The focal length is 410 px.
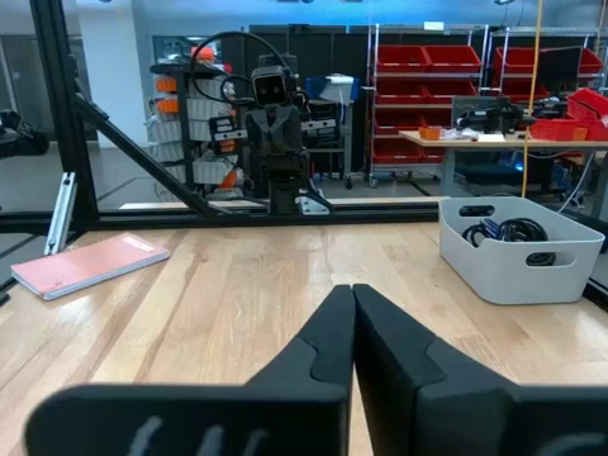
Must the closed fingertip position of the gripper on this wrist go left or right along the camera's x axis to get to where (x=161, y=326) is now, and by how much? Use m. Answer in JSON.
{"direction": "left", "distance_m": 0.162}

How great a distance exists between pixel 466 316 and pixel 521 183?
3168mm

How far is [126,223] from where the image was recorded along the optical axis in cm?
72.4

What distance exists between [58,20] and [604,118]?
2775 mm

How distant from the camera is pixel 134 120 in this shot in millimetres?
4967

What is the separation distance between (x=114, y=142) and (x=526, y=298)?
25.38 inches

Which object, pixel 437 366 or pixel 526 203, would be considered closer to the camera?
pixel 437 366

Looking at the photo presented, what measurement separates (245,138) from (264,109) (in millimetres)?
79

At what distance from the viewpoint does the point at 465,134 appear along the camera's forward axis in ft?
8.353

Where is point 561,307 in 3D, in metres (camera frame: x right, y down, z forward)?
(0.292, 0.090, 0.456)

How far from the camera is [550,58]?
3.539 meters

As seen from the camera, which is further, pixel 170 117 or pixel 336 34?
pixel 336 34

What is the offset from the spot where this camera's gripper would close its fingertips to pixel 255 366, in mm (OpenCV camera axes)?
(-56, 105, 258)

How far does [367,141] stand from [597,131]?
2172 millimetres

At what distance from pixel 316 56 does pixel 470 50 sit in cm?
150.0

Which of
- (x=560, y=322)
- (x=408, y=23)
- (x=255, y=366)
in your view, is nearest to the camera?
(x=255, y=366)

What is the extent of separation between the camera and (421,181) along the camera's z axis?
4461 mm

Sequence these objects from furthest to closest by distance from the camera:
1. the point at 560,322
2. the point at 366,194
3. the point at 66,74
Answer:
the point at 366,194, the point at 66,74, the point at 560,322

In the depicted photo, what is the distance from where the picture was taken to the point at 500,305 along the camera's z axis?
0.462 metres

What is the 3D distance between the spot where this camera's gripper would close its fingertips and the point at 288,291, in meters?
0.398

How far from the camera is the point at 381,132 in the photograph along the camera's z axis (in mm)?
4162

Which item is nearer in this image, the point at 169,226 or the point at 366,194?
the point at 169,226

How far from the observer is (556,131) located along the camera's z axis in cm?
244.0

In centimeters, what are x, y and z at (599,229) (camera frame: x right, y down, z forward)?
(192.4, 1.2, 261.5)

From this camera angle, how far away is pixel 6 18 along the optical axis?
452.0 cm

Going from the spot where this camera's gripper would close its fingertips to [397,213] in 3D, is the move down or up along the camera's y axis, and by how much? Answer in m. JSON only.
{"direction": "up", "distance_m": 0.046}

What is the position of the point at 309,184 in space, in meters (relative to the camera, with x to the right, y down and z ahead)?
(0.011, -0.081, 0.765)
